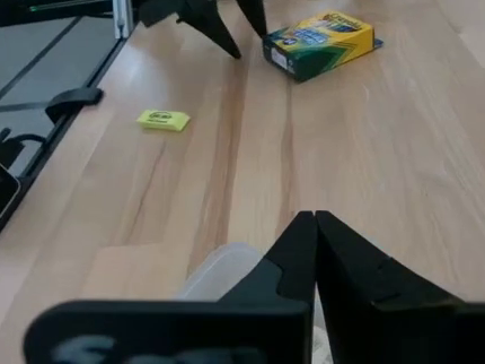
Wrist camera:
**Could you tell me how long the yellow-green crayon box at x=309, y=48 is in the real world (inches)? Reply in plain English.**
The maximum extent of the yellow-green crayon box at x=309, y=48 is roughly 4.3 in.

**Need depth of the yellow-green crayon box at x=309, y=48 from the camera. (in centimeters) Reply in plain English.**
The range from the camera to the yellow-green crayon box at x=309, y=48 is 36.3 cm.

